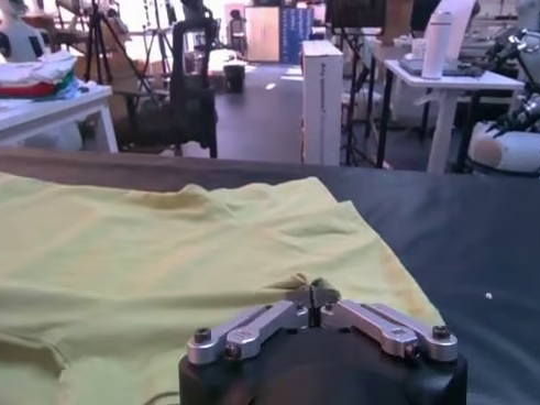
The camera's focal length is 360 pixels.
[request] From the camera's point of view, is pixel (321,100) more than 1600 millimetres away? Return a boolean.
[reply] false
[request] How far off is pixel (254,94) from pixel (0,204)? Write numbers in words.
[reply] four thousand five hundred two millimetres
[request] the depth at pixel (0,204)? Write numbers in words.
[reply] four hundred fifty-nine millimetres
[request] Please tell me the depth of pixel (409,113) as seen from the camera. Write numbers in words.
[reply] three thousand three hundred seventy-five millimetres
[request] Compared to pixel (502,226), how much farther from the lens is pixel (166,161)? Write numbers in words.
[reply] one hundred ninety-one millimetres
